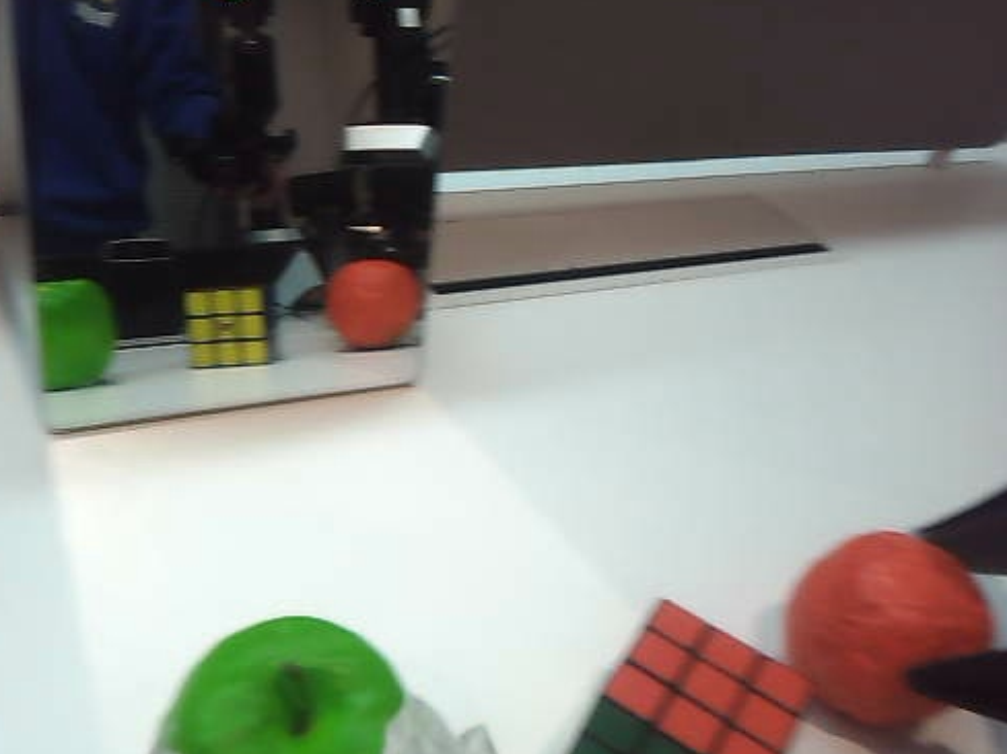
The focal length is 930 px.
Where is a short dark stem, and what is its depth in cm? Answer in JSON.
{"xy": [291, 682], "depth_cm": 26.3}
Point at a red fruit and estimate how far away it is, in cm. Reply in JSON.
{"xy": [886, 604], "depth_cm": 35.3}
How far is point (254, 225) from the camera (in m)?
0.439
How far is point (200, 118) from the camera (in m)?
0.408
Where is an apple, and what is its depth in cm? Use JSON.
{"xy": [276, 722], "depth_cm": 25.9}
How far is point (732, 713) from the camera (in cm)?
29.8
